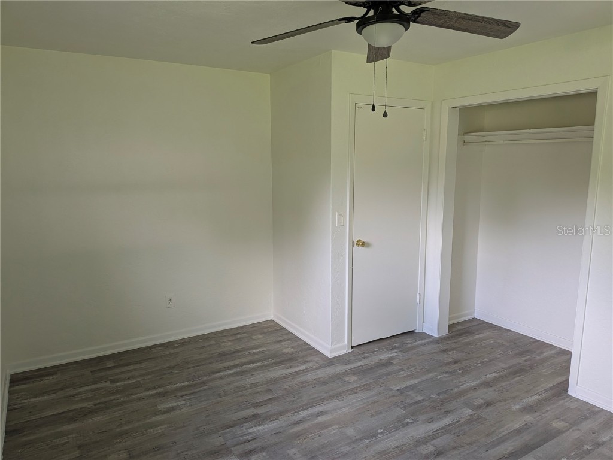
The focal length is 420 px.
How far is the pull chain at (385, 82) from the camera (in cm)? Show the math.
Endpoints: (385, 59), (385, 118)
Physical size ~ 27.9 cm
Size in the image = 118 - 59 = 59 px
Depth = focal length * physical size / size in the image = 420 * 27.9 / 59 = 198.6 cm
